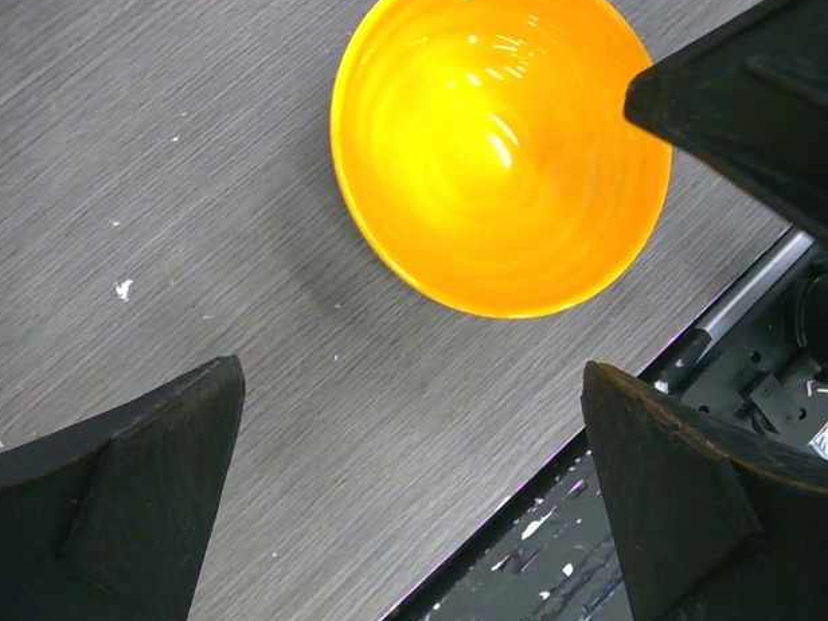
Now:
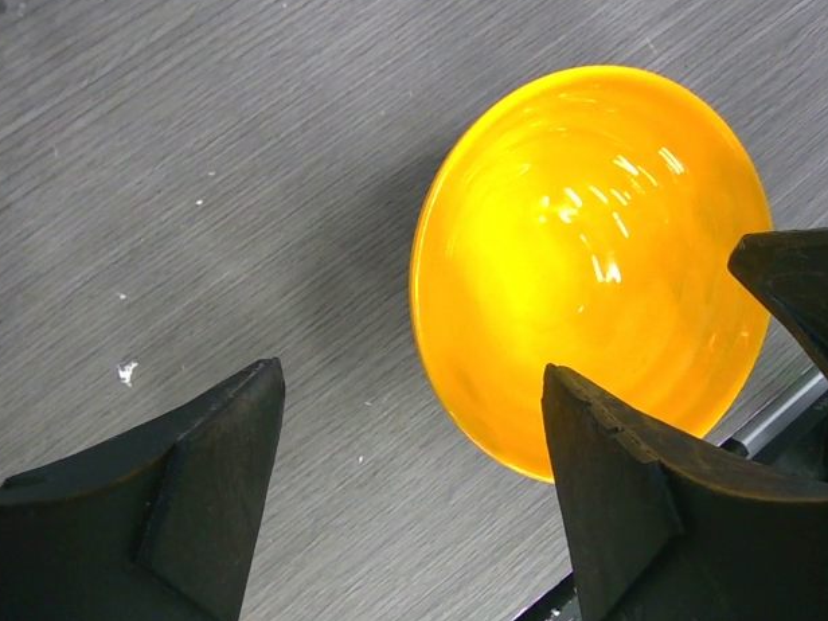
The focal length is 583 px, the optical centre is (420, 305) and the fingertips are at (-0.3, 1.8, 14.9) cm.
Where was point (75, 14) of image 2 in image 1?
out of view
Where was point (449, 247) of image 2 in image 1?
[375, 156]
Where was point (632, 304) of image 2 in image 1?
[549, 167]
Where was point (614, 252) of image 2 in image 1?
[523, 121]
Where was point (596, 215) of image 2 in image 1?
[497, 92]
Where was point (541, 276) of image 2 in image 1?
[464, 159]
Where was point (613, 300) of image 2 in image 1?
[532, 167]
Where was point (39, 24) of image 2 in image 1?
[34, 4]
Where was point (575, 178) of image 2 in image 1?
[468, 63]
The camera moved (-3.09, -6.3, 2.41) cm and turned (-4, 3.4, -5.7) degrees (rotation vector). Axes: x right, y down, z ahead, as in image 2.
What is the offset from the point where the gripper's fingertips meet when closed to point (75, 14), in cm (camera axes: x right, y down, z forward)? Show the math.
Same point in image 1: out of view, so can't triangulate
Estimated depth ~ 20.3 cm
Right of the camera ~ -12.2 cm
Down from the camera ~ -10.3 cm
Offset = (right, down, depth) - fingertips = (-12.2, -10.3, 20.3) - (-0.3, 1.8, 14.9) = (-11.9, -12.1, 5.4) cm
Between the fingers? no
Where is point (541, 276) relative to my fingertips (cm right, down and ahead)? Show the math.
Same point in image 1: (464, 159)
Lens distortion: small
Without the rotation = (464, 159) rotated by (4, -3.4, 5.7) degrees = (446, 119)
Disparity in y = 119 - 276 = -157 px
Pixels from centre = 119 - 305 = -186 px
Depth = (focal length * move down - pixels from centre * move ahead) / disparity = (583 * (-6.3) - (-186) * 2.41) / (-157) = (-3672.9 - (-448.26)) / (-157) = -3224.64 / (-157) = 20.5 cm
Right of the camera = (x - centre x) * depth / focal length = (541 - 420) * 20.5 / 583 = 4.3 cm
Down from the camera = (y - centre y) * depth / focal length = (276 - 305) * 20.5 / 583 = -1.0 cm
Offset = (right, down, depth) - fingertips = (4.3, -1.0, 20.5) - (-0.3, 1.8, 14.9) = (4.6, -2.8, 5.6) cm
Between the fingers? no
